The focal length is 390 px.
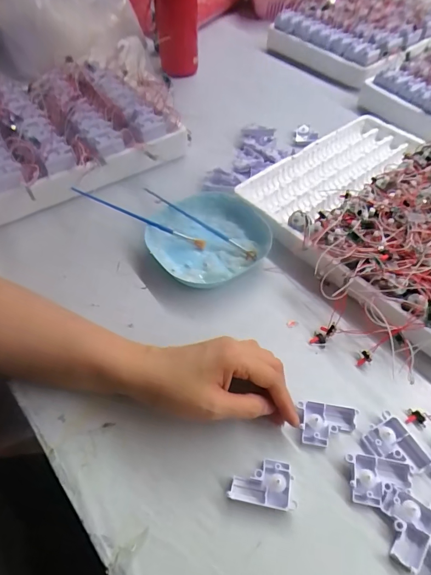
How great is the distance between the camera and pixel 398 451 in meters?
0.325

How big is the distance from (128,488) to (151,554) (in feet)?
0.163

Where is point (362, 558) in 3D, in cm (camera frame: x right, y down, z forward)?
(10.8, 19.9, 28.8)

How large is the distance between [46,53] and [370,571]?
784 mm

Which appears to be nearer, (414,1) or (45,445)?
(45,445)

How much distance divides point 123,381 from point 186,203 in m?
0.252

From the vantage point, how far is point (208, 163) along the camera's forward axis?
607 millimetres

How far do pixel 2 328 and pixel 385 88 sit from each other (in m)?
0.704

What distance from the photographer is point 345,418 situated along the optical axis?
0.345 meters

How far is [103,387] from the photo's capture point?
0.334 meters

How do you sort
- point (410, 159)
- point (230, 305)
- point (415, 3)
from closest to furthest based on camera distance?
1. point (230, 305)
2. point (410, 159)
3. point (415, 3)

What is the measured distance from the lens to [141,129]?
548mm

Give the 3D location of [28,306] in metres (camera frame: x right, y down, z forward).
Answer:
(-0.167, 0.017, 0.350)

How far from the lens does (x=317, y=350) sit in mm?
391

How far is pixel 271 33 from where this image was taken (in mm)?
853

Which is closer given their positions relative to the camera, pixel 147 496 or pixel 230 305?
pixel 147 496

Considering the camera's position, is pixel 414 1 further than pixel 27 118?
Yes

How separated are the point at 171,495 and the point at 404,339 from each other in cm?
25.1

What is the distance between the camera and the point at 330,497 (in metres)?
0.311

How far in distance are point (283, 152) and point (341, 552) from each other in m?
0.491

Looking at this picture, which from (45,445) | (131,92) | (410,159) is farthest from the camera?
(131,92)

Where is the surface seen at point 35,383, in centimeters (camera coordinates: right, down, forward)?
(-16.3, 8.7, 35.6)

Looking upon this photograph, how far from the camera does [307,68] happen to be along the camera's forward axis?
80.7 cm
